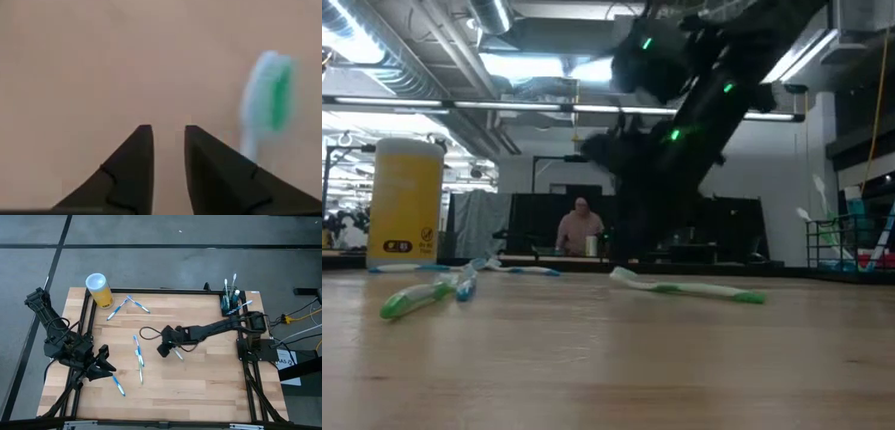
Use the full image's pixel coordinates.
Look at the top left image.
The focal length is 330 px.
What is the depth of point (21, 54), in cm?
16.6
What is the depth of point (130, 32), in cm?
15.6
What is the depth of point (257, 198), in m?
0.06
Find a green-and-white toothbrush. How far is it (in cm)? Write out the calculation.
Pixel: (263, 101)
Opposite edges: (241, 101), (291, 112)
Apparent size = √((291 - 241)² + (112 - 101)²) = 51 px
Physical size ≈ 2.0 cm
Distance from the camera = focal length × physical size / apparent size = 330 × 2.0 / 51 = 12.9 cm
